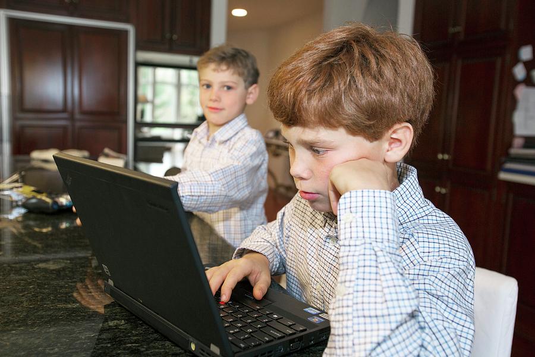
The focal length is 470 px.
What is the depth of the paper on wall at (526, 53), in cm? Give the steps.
Endpoints: (525, 45), (525, 61)
Actual size ≈ 8.9 cm
Apparent size = 61 − 45 = 16 px
Depth = focal length × actual size / apparent size = 470 × 8.9 / 16 = 261.4 cm
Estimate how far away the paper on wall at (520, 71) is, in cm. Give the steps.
Endpoints: (519, 62), (519, 81)
Actual size ≈ 10.6 cm
Apparent size = 81 − 62 = 19 px
Depth = focal length × actual size / apparent size = 470 × 10.6 / 19 = 262.2 cm
